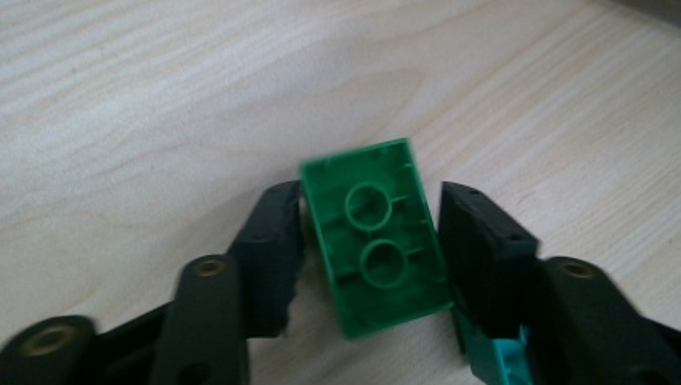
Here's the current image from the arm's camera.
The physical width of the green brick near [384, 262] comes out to 2.9 centimetres.
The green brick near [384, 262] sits 9.0 centimetres from the camera.
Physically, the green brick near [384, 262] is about 4.9 centimetres in length.
